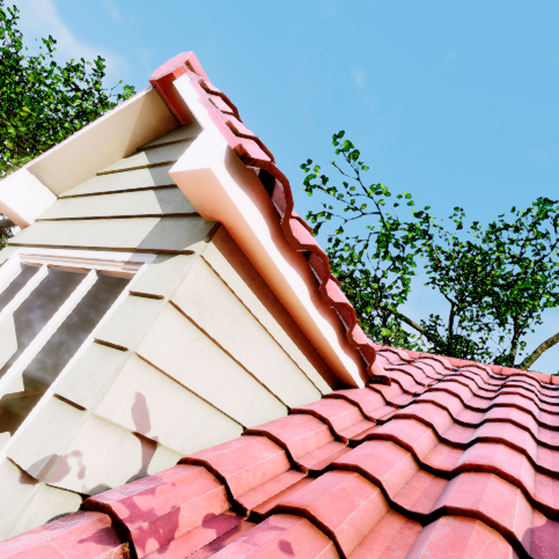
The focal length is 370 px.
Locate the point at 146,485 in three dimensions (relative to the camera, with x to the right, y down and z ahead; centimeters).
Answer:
(-50, 78, 138)

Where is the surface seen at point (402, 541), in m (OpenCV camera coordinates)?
(0.45, 0.96, 1.25)

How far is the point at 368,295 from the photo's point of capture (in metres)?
10.5

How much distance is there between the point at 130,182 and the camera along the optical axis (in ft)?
8.60

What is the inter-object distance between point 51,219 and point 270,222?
1.93 m

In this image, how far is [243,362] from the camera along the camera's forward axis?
6.38ft

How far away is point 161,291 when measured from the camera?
160 cm

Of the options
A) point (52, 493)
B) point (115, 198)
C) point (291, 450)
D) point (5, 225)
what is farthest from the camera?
point (5, 225)

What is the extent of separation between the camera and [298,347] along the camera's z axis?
7.73 ft

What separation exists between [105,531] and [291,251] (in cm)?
139

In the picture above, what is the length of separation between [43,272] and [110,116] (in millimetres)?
1231

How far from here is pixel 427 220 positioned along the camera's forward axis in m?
15.4

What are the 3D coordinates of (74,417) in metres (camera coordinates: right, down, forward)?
(-0.73, 0.50, 1.35)

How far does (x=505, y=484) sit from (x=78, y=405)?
1830 millimetres

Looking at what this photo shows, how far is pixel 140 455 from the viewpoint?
1501 mm

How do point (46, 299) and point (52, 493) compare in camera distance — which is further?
point (46, 299)

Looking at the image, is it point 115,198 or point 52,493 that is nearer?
point 52,493

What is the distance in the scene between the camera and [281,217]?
1943 millimetres

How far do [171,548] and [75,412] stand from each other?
58 centimetres

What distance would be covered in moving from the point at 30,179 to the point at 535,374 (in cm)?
540

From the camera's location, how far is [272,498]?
1.48m

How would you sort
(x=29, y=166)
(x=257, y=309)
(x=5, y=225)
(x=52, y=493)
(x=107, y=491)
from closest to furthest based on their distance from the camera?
(x=52, y=493) → (x=107, y=491) → (x=257, y=309) → (x=29, y=166) → (x=5, y=225)

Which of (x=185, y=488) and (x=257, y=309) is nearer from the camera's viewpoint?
(x=185, y=488)
